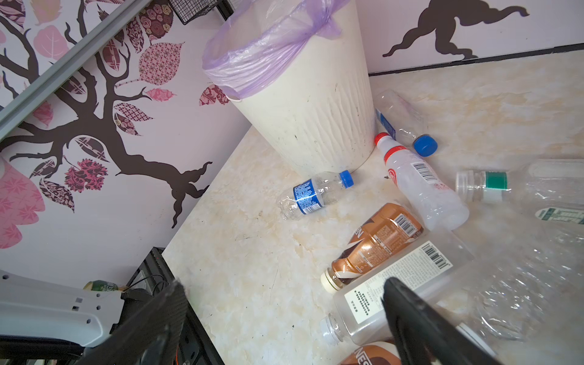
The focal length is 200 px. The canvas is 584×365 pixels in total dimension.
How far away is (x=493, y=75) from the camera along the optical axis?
1.262ft

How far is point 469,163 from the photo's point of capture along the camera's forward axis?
32.8cm

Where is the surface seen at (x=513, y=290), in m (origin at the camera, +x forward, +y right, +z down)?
(0.234, 0.264, 0.126)

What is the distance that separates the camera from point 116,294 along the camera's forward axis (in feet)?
1.10

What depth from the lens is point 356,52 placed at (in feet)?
0.98

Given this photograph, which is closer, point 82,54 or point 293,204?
point 293,204

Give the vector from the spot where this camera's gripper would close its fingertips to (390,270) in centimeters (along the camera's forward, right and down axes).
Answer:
(16.3, 13.6, 6.4)

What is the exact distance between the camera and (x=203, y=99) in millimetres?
714

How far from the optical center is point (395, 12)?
473 mm

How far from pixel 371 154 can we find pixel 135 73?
65.9 cm

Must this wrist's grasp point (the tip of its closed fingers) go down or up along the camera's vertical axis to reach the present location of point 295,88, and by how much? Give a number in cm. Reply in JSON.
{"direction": "up", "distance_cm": 15.8}

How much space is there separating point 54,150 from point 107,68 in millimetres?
229

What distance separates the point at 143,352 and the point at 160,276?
63.2cm

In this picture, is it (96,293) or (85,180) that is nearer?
(96,293)

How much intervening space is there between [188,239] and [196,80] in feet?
1.59

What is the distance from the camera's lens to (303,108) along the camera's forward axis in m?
0.30

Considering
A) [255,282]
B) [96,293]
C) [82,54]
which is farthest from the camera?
[82,54]

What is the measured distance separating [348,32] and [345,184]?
0.23 meters

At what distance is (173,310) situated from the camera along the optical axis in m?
0.09

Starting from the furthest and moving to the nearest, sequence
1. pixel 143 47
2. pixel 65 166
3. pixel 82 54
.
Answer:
pixel 143 47 → pixel 65 166 → pixel 82 54

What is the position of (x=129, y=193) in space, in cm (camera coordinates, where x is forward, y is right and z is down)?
(61.3, -46.3, 5.7)

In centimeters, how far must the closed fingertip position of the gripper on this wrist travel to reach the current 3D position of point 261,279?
35.2

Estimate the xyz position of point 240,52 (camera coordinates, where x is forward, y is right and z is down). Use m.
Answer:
(0.243, -0.051, -0.134)

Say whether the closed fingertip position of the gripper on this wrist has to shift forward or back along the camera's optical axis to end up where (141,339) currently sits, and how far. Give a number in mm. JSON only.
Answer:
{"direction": "back", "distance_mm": 27}

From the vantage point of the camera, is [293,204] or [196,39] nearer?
[293,204]

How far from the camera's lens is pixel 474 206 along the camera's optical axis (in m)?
0.29

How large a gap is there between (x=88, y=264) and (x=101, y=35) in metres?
0.57
